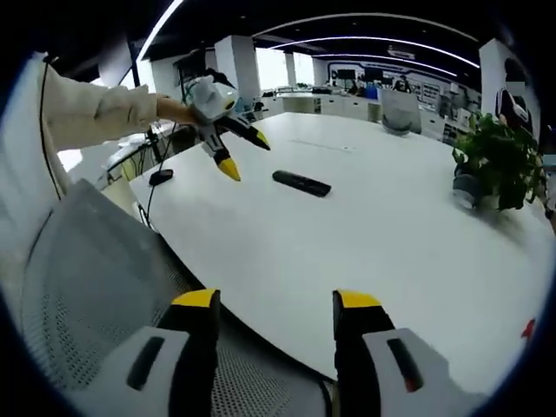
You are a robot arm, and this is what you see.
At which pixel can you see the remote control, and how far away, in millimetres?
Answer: (301, 182), 415 mm
